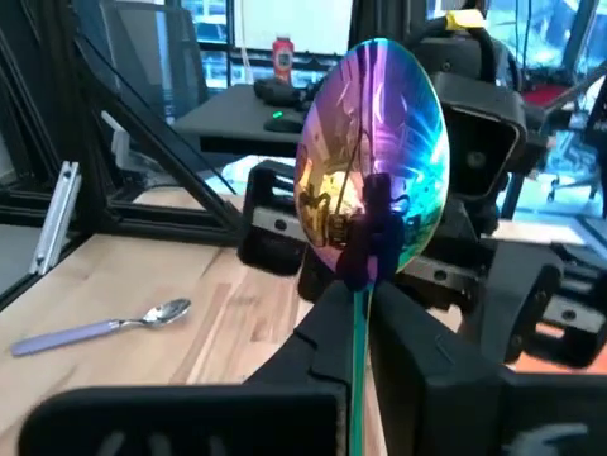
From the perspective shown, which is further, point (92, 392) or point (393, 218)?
point (393, 218)

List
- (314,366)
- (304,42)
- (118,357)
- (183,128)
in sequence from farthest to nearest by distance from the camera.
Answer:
(304,42), (183,128), (118,357), (314,366)

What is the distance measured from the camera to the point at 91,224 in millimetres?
608

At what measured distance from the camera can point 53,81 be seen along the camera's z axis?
50.8 centimetres

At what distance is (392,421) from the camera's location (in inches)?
2.96

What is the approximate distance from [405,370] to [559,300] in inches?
6.06

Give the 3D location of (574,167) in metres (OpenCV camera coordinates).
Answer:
(2.038, -0.451, 2.984)

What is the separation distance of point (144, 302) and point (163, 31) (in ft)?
6.605

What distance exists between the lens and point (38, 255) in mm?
525

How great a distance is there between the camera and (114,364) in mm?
398

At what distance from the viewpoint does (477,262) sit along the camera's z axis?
180 millimetres

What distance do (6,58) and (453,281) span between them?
2.342 ft

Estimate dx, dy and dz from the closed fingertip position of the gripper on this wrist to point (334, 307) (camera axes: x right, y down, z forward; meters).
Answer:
(-0.009, -0.002, -0.023)

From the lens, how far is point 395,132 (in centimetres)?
8.8

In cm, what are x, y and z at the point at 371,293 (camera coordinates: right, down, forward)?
(1.6, 1.5, 9.4)

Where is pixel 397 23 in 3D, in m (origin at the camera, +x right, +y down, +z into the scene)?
(0.075, -0.163, 0.324)

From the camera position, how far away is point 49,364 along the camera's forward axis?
0.393 metres

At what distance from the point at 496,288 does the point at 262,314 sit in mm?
341

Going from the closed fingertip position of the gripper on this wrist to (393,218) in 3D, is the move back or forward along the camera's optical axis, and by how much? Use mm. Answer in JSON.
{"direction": "back", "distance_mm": 21}

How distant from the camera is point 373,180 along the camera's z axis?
0.284 feet

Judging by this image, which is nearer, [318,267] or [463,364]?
[463,364]

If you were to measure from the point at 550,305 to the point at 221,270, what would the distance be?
0.423 m

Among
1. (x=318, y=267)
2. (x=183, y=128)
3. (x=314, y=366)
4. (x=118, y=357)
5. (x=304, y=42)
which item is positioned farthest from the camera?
(x=304, y=42)

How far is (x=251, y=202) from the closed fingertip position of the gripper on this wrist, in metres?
0.111

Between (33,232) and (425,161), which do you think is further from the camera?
(33,232)

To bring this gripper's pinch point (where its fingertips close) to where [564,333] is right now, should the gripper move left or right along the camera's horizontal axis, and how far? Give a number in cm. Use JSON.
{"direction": "right", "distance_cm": 11.1}
